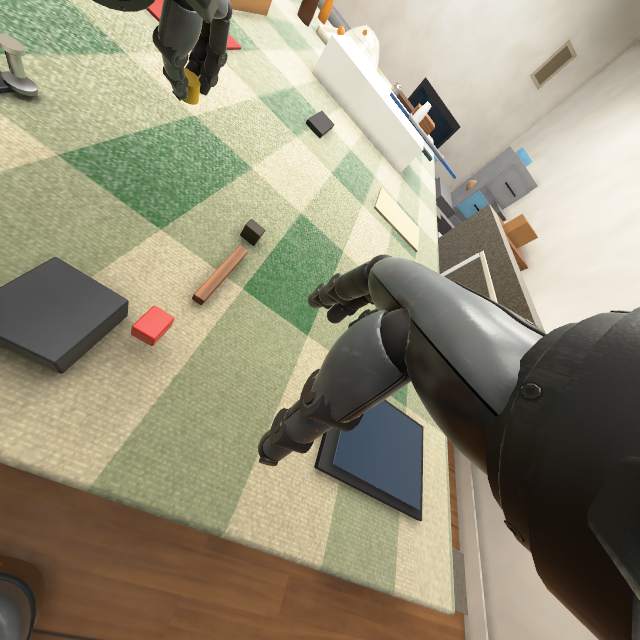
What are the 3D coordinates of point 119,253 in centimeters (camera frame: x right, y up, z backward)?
(-28.1, 9.3, -34.0)

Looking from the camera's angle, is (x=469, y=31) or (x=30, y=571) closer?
(x=30, y=571)

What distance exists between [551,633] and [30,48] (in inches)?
100.48

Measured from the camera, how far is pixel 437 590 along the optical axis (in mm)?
430

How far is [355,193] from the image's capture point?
2.919ft

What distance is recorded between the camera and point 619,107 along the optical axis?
8.984 feet

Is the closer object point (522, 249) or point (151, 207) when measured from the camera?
point (151, 207)

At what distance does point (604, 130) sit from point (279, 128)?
4133 millimetres

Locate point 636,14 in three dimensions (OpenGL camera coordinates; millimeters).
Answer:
(3968, 3830, -3041)

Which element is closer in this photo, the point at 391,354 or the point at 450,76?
the point at 391,354

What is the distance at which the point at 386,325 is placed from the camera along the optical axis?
8.7 centimetres

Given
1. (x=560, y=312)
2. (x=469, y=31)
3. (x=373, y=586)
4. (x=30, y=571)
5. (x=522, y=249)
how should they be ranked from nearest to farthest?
(x=373, y=586) → (x=30, y=571) → (x=560, y=312) → (x=522, y=249) → (x=469, y=31)

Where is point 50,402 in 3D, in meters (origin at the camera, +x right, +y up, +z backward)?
(-0.275, -0.084, -0.247)

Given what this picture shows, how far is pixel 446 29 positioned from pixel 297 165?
16.677ft

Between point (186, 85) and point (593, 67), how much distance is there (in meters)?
6.040

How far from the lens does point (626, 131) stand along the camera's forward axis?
247.3cm

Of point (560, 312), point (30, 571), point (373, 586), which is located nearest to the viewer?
point (373, 586)

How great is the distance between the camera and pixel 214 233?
0.449m

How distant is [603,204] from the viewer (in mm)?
2198

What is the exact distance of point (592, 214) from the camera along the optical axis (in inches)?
87.52

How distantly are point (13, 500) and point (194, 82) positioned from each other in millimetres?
1079

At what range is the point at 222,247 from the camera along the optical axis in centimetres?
44.7

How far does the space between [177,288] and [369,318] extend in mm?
366
